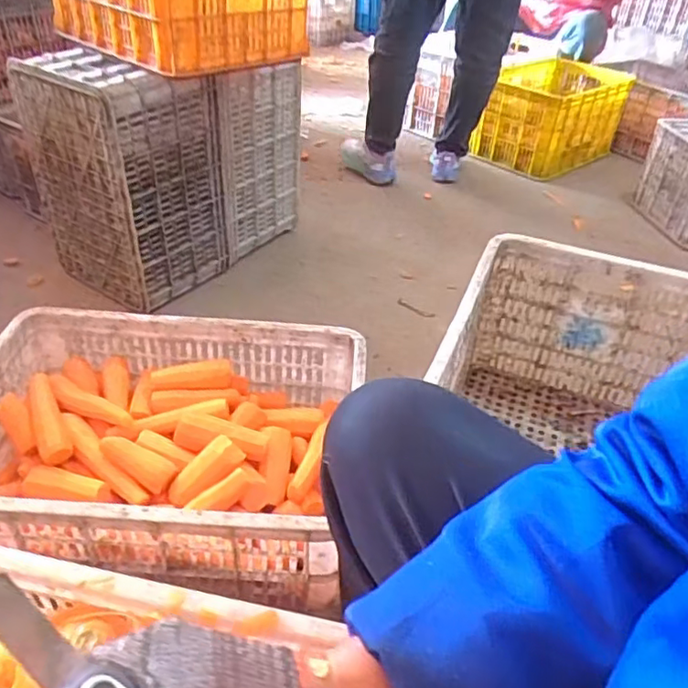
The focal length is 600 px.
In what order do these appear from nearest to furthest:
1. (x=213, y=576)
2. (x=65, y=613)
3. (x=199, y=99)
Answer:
(x=65, y=613)
(x=213, y=576)
(x=199, y=99)

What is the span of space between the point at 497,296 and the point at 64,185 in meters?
1.019

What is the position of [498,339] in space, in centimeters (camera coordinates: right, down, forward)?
(31.5, -0.9, 124.8)

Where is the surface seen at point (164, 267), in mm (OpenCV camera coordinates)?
(-428, -182, 1421)

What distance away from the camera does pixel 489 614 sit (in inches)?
11.90

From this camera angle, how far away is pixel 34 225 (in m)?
1.813

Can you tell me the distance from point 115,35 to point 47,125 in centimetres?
25.3

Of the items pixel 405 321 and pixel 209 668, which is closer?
pixel 209 668

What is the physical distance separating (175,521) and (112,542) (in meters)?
0.104

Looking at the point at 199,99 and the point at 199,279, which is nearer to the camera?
the point at 199,99

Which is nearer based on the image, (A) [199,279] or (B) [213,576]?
(B) [213,576]

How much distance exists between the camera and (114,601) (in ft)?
1.771

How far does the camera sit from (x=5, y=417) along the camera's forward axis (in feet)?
2.717

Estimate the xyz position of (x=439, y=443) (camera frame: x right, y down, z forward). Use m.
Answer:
(0.072, 0.075, 0.463)

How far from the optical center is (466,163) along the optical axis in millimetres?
2246

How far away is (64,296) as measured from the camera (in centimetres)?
152.7

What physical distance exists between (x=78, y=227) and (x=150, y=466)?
0.869m

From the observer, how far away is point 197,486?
753 millimetres

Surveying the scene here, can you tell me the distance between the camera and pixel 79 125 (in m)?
1.247

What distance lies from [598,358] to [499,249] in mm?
286

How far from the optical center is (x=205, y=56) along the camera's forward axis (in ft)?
4.057

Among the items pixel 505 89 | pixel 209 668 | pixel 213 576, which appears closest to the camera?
pixel 209 668

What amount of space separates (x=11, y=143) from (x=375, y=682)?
2022 mm
